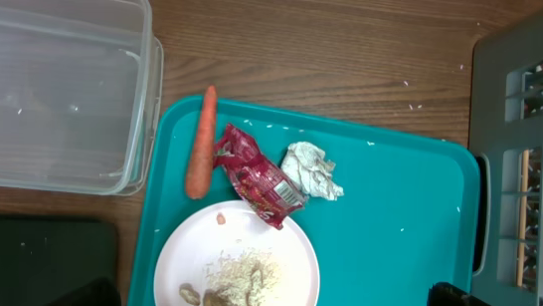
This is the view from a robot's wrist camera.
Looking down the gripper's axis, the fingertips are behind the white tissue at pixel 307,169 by 26.1 centimetres.
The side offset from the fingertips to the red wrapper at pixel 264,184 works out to 1.1 centimetres to the left.
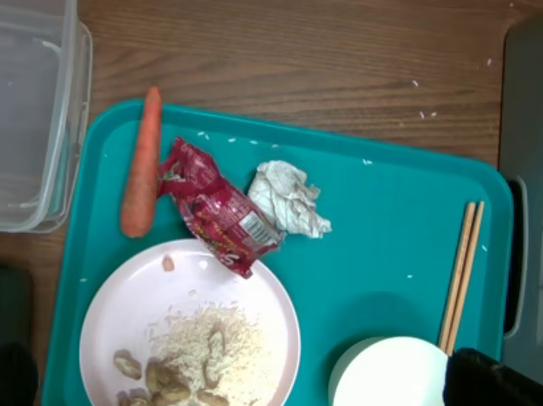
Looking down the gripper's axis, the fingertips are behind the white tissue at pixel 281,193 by 26.3 centimetres.
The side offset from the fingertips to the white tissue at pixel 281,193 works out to 3.4 centimetres to the right.
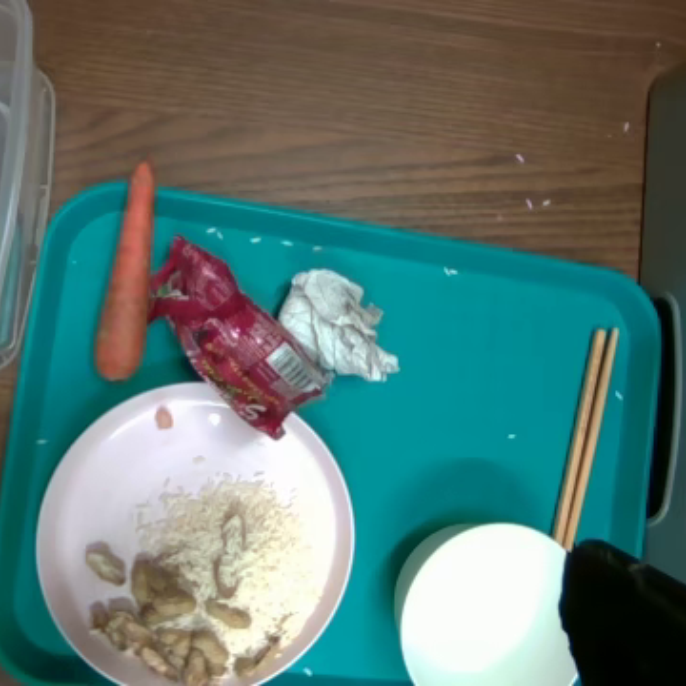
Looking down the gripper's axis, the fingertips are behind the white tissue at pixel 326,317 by 26.3 centimetres.
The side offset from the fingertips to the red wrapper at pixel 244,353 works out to 1.5 centimetres to the left.
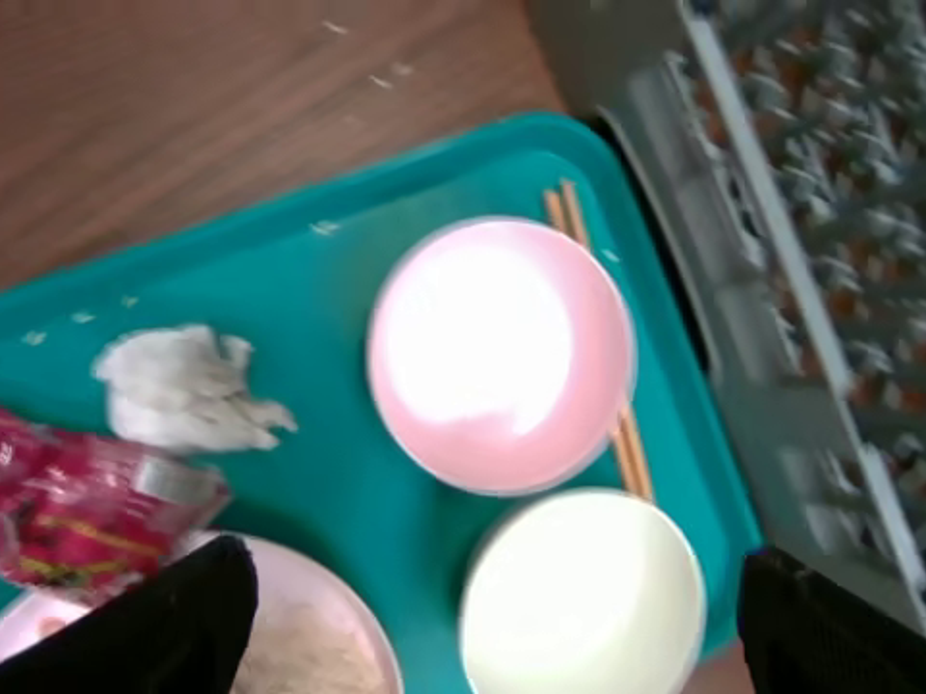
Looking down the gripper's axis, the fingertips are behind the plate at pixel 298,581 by 14.1 centimetres.
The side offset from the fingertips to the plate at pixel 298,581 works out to 9.2 centimetres to the left.
